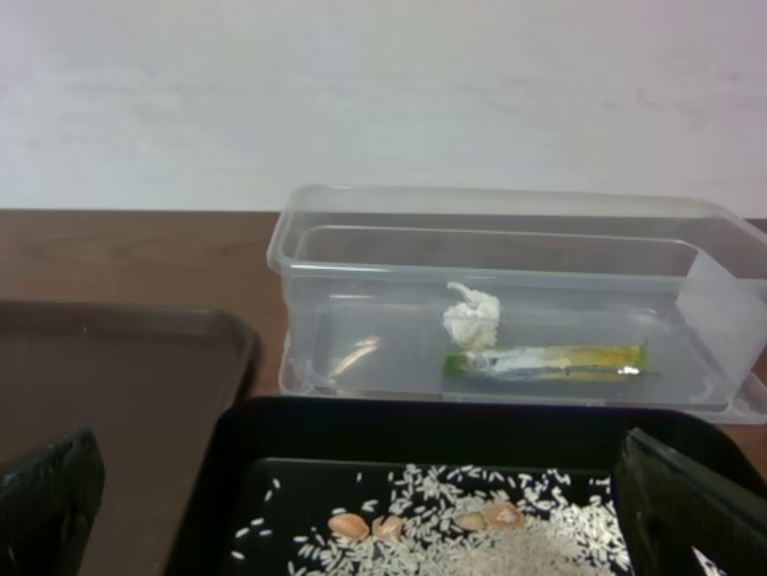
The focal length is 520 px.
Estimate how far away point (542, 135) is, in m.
0.565
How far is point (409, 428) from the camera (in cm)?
29.2
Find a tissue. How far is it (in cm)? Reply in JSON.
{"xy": [473, 314], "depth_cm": 32.3}
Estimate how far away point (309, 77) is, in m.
0.539
